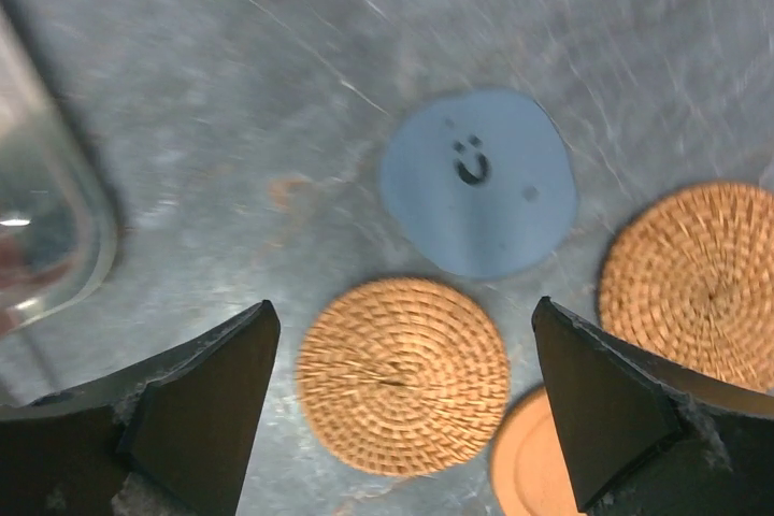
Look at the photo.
Question: Moving the woven coaster at (x=401, y=368) toward the blue disc: up or down, as seen in the picture? Format: JSON
Answer: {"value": "up"}

Question: With the gripper fixed, is moving the blue disc to the right what it would take to align them? Format: JSON
Answer: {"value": false}

